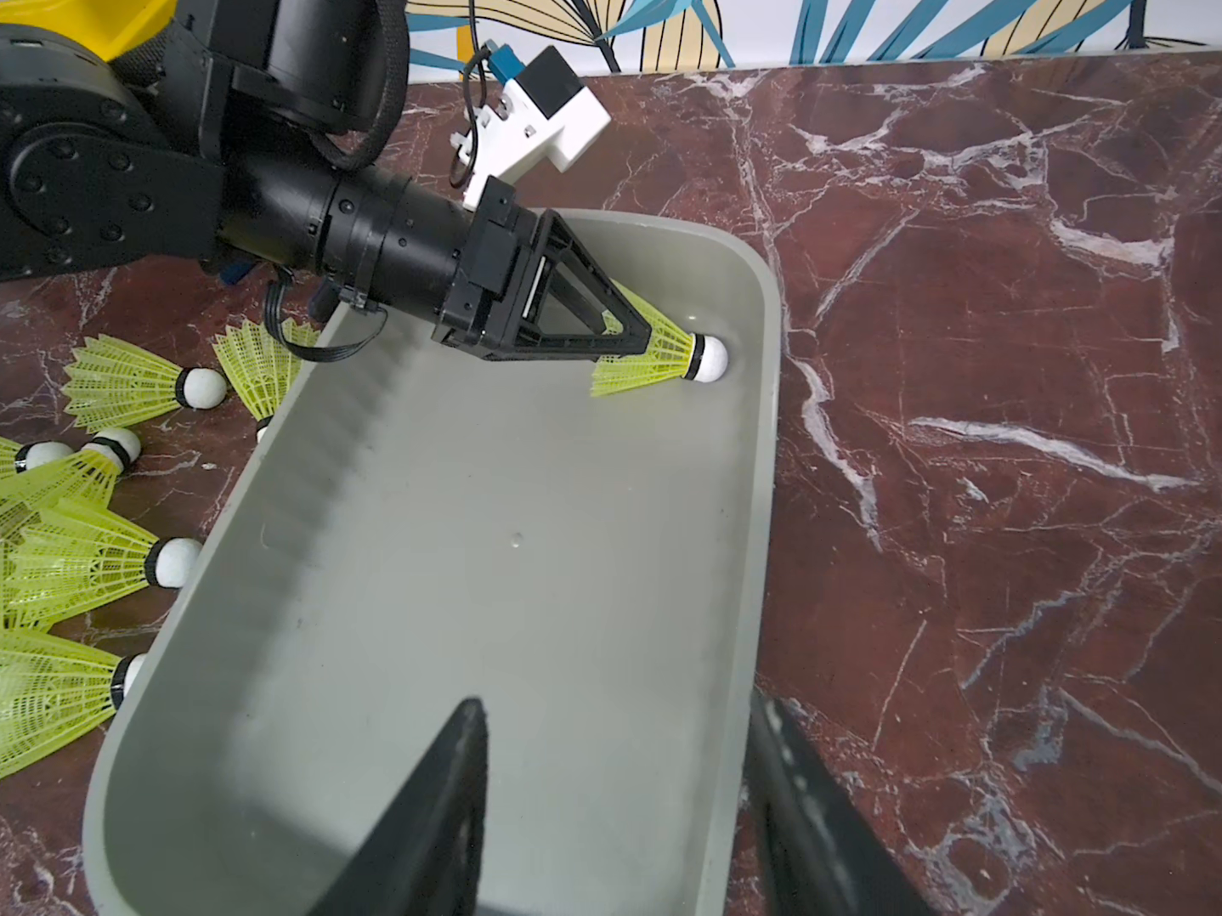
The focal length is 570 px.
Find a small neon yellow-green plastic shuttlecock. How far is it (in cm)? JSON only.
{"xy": [87, 556], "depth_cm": 31.1}
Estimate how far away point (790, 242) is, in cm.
40.0
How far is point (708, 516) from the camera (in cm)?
30.7
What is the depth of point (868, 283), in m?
0.373
